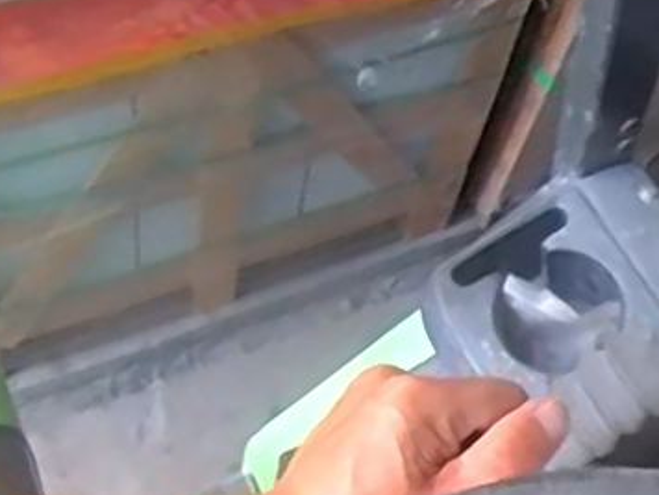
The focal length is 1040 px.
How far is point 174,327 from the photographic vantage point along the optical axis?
2.087 metres

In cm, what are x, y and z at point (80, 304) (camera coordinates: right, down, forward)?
(-46.0, 10.6, 191.6)

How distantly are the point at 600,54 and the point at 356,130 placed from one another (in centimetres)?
113.5

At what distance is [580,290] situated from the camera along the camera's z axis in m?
0.814

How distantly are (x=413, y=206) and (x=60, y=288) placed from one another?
721 mm

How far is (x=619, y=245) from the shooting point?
30.27 inches

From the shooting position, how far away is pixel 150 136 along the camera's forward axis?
5.165ft

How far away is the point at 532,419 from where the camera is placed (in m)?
0.381

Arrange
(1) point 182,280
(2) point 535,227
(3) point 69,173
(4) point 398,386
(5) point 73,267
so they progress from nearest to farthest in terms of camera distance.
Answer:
(4) point 398,386
(2) point 535,227
(3) point 69,173
(5) point 73,267
(1) point 182,280

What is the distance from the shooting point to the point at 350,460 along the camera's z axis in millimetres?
371

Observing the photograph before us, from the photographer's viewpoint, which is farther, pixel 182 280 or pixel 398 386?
pixel 182 280

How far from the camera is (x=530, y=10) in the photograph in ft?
5.591

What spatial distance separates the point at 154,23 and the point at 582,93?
0.810m

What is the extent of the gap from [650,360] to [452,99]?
1280 millimetres

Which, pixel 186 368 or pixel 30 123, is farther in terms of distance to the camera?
pixel 186 368

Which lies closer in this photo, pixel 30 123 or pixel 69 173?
pixel 30 123

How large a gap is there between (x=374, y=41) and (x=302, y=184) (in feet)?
1.254

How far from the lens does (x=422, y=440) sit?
14.36 inches

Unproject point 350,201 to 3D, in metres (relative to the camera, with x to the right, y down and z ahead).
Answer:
(0.041, -0.089, 2.001)

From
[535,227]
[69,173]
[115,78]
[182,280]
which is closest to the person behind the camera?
[535,227]

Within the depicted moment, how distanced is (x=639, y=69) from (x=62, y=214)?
1151mm

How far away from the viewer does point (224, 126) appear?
1.626 metres

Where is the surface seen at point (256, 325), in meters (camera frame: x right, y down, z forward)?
(-0.152, 0.161, 2.163)
